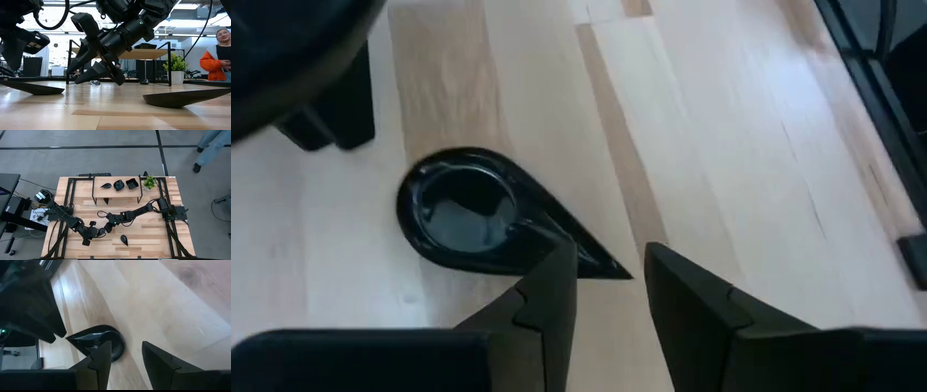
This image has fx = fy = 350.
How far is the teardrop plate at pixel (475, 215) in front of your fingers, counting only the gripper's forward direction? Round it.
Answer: 0.03 meters.
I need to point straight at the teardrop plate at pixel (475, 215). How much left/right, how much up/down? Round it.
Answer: Left 0.05 meters / up 0.00 meters.
